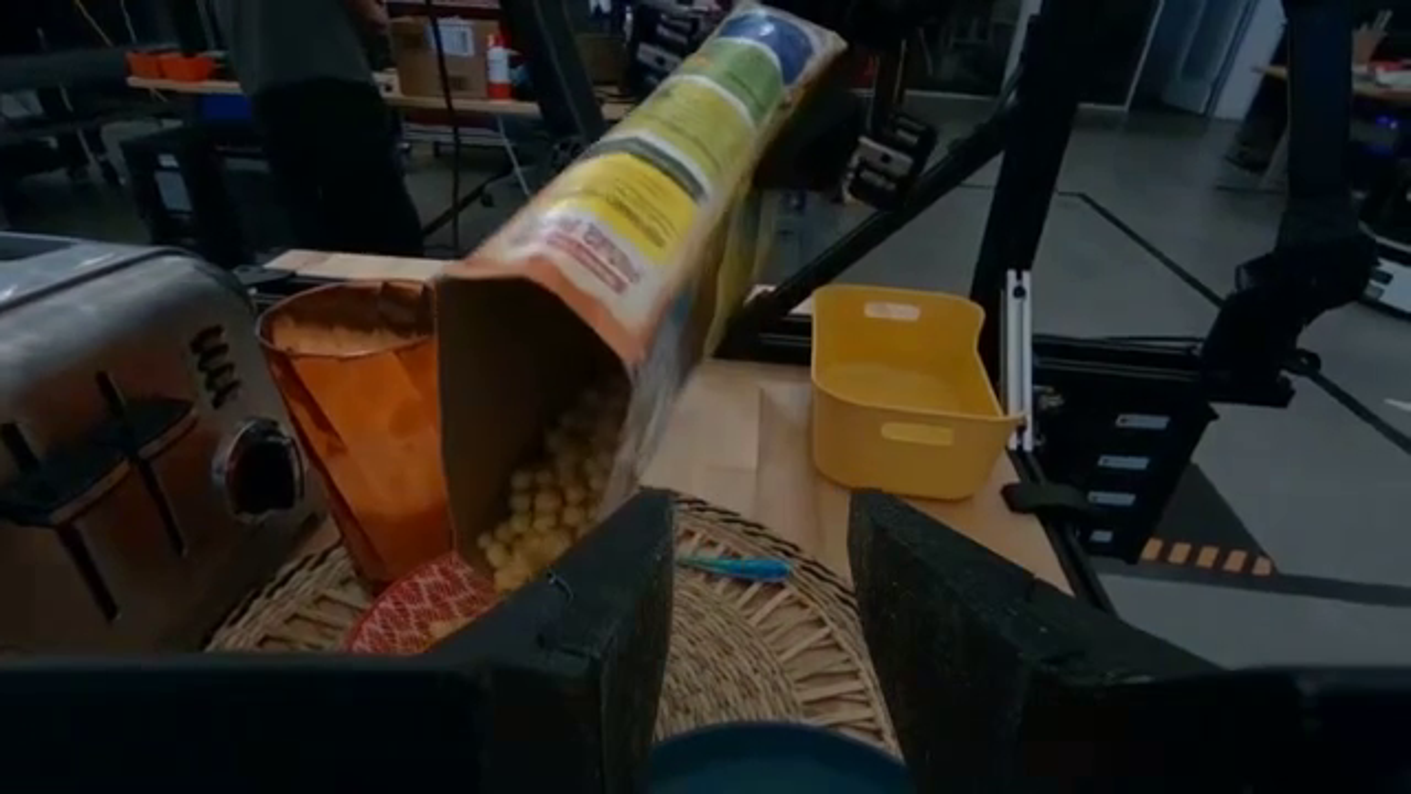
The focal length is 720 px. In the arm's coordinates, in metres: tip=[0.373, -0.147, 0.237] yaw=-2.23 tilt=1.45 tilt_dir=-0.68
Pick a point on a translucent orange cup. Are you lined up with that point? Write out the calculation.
Translucent orange cup: pixel (349, 331)
Where the gripper would land, going straight down: below the picture
Error right in the picture ≈ -0.185 m
Error up in the picture ≈ 0.247 m
Picture right, in the arm's axes = (cos(yaw), sin(yaw)) = (cos(-2.23), sin(-2.23)) = (-0.612, -0.790)
Picture up, in the arm's axes = (-sin(yaw), cos(yaw)) = (0.790, -0.612)
Move = error right · picture right + error up · picture up = -0.185 · (-0.612, -0.790) + 0.247 · (0.790, -0.612) = (0.308, -0.005) m
Goal = tip + move = (0.373, -0.147) + (0.308, -0.005) = (0.681, -0.152) m
Length of the move = √(0.308² + (-0.005)²) = 0.308 m
Lined up (within 0.02 m)? 0.308 ≥ 0.02, so no
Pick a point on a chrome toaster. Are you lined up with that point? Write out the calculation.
Chrome toaster: pixel (159, 506)
Where the gripper would land, going straight down: below the picture
Error right in the picture ≈ -0.246 m
Error up in the picture ≈ 0.175 m
Picture right, in the arm's axes = (cos(yaw), sin(yaw)) = (cos(-2.23), sin(-2.23)) = (-0.612, -0.790)
Picture up, in the arm's axes = (-sin(yaw), cos(yaw)) = (0.790, -0.612)
Move = error right · picture right + error up · picture up = -0.246 · (-0.612, -0.790) + 0.175 · (0.790, -0.612) = (0.289, 0.087) m
Goal = tip + move = (0.373, -0.147) + (0.289, 0.087) = (0.662, -0.060) m
Length of the move = √(0.289² + 0.087²) = 0.302 m
Lined up (within 0.02 m)? 0.302 ≥ 0.02, so no
